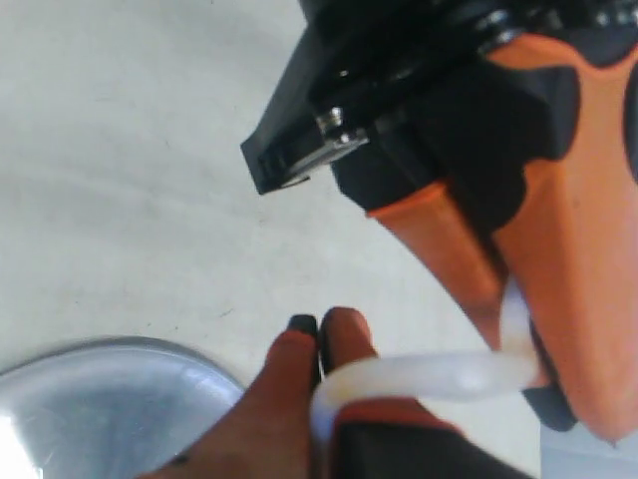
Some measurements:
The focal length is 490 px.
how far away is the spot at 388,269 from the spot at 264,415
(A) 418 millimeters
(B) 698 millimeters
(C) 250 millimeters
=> (A)
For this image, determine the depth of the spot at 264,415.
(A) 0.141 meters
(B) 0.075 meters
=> (B)
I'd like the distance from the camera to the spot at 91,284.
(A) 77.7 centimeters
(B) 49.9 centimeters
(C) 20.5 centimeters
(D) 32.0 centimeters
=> (D)
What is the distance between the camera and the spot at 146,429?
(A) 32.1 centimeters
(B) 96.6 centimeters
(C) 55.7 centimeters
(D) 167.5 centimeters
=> (A)
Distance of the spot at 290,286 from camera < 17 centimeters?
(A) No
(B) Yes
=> (A)
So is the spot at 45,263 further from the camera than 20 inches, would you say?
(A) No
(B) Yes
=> (A)
